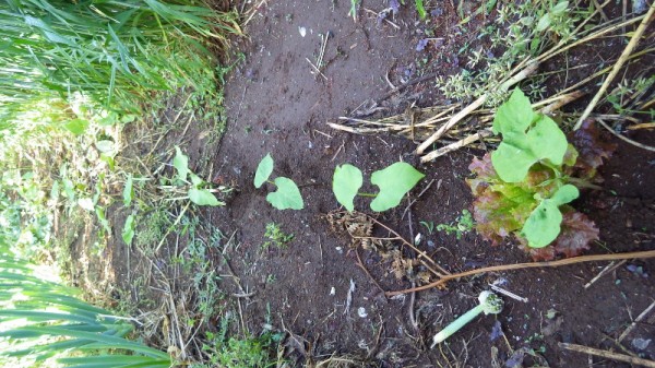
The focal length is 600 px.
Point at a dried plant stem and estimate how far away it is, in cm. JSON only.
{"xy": [475, 106], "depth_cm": 75.7}
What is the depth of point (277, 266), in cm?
95.0
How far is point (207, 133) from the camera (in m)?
1.074
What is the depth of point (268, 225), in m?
0.965
